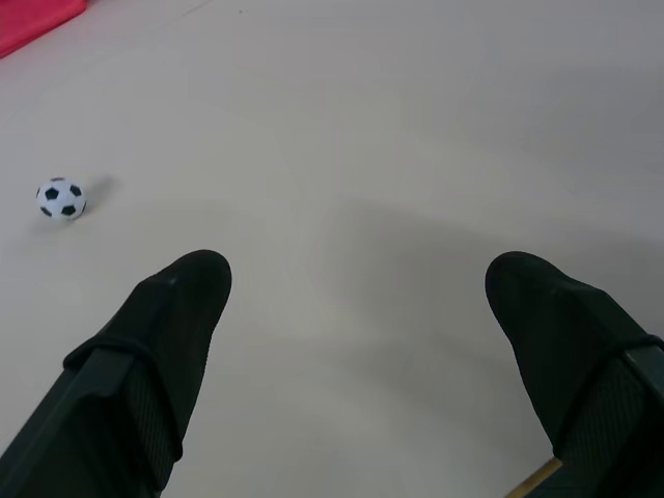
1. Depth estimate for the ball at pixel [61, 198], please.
The estimated depth of the ball at pixel [61, 198] from the camera is 22.7 cm.
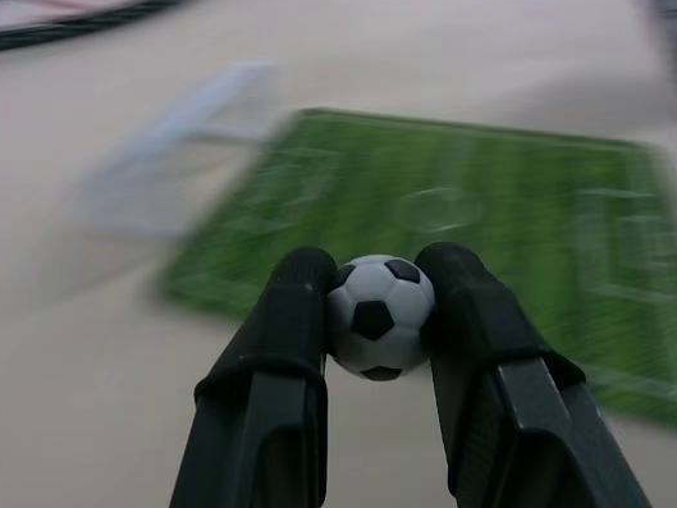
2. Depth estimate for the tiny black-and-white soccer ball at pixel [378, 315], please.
The estimated depth of the tiny black-and-white soccer ball at pixel [378, 315] from the camera is 8.1 cm.
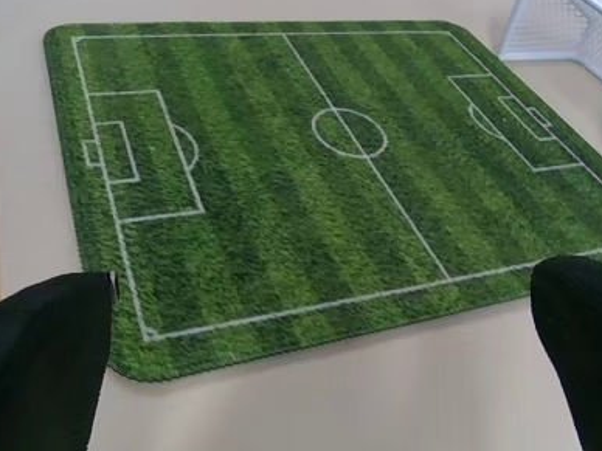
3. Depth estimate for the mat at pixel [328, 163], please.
The estimated depth of the mat at pixel [328, 163] from the camera is 23.9 cm.
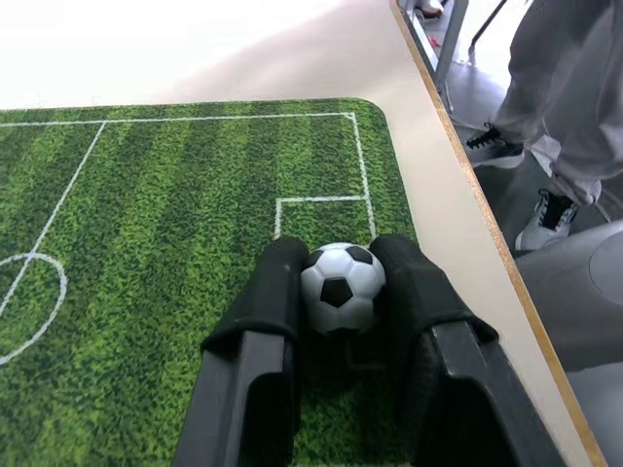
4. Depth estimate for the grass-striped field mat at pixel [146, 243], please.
The estimated depth of the grass-striped field mat at pixel [146, 243] from the camera is 11.7 cm.
